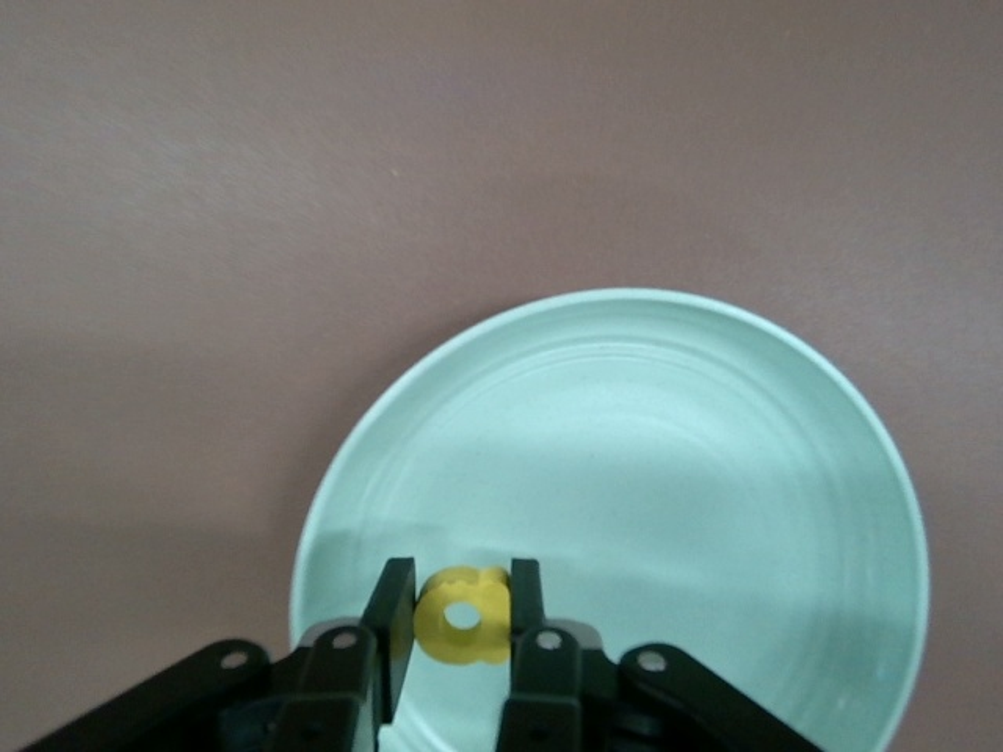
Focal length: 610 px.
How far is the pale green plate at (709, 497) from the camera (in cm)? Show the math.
Real size: about 18.2 cm
Edge pixels: (350, 435), (925, 558)
Size in the image = sqrt((925 - 350)^2 + (558 - 435)^2) = 588 px
Distance = focal length * real size / size in the image = 610 * 18.2 / 588 = 18.9 cm
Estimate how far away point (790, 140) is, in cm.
20.4
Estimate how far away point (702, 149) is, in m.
0.202
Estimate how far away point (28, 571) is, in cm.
19.5
